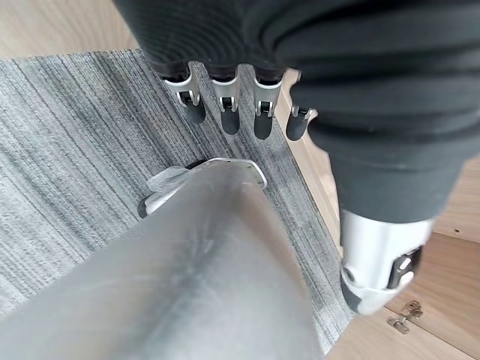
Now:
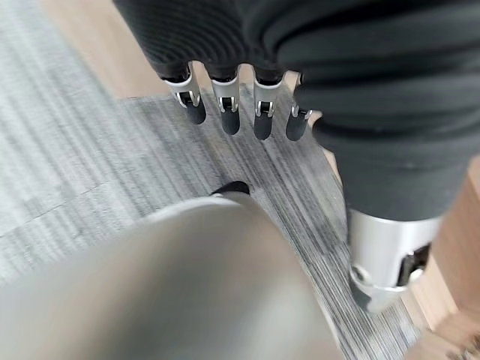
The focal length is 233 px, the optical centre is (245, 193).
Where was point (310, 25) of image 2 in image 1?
on the gripper
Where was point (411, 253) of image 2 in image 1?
on the gripper
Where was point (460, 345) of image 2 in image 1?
[398, 312]
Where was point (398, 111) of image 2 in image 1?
on the gripper
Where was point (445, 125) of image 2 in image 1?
on the gripper
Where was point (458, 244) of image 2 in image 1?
hidden
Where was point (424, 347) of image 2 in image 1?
[367, 315]
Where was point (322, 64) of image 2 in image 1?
on the gripper
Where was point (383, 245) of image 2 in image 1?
on the gripper
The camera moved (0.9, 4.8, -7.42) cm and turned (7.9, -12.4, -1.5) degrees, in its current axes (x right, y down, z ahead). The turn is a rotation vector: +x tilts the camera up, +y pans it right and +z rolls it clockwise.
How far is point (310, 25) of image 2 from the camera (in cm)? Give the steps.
Match in image 1: it moves with the camera, so can't triangulate
Depth ≈ 5.0 cm
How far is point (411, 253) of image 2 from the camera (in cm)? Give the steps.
Match in image 1: it moves with the camera, so can't triangulate
Depth ≈ 6.6 cm
